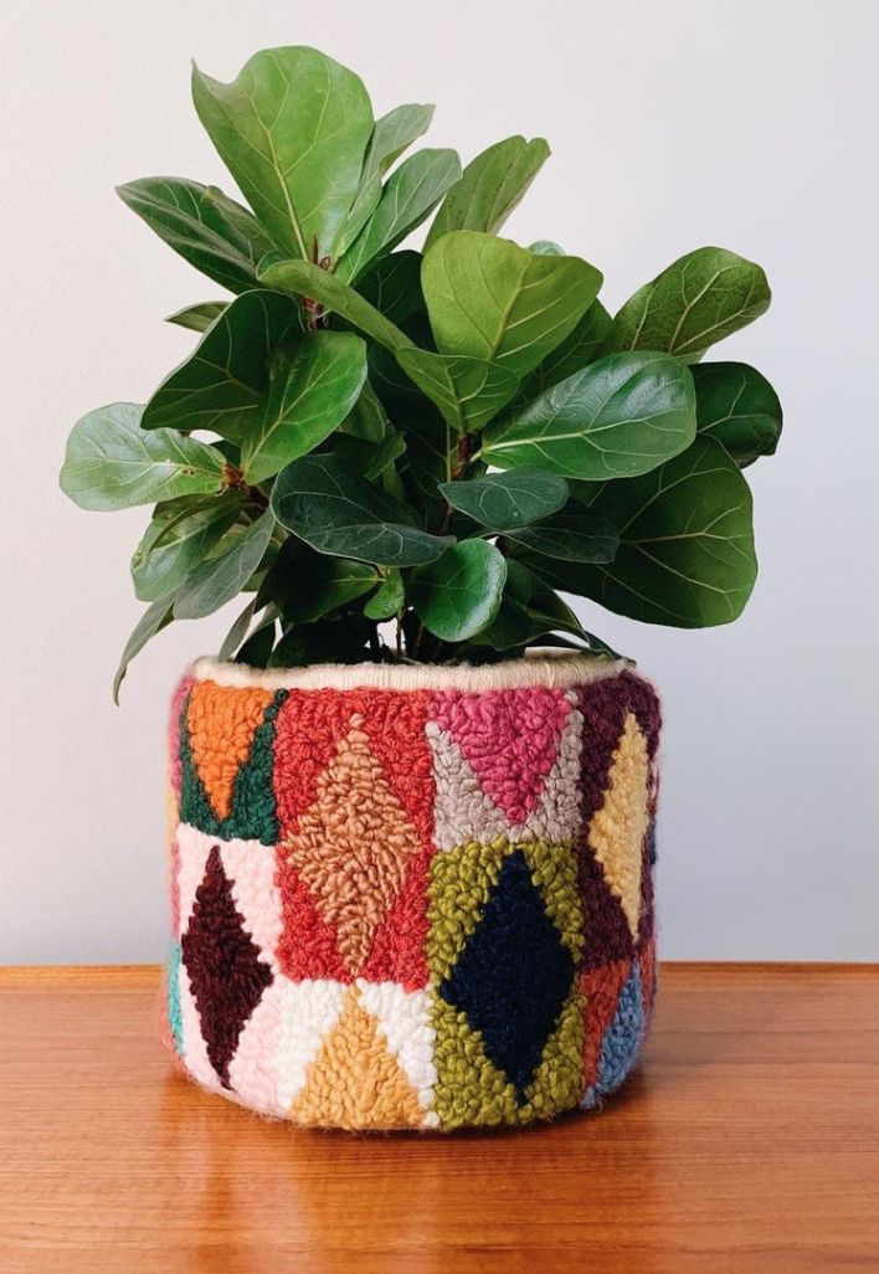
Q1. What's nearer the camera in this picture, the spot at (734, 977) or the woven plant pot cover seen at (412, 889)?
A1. woven plant pot cover seen at (412, 889)

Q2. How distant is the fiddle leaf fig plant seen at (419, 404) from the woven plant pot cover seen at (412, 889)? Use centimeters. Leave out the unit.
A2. 21.5

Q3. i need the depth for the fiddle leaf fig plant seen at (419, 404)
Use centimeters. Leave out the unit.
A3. 82.4

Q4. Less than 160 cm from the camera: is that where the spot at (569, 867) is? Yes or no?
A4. yes

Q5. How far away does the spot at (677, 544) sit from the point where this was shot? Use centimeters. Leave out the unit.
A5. 83.2

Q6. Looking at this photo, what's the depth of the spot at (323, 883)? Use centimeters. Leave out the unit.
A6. 76.5

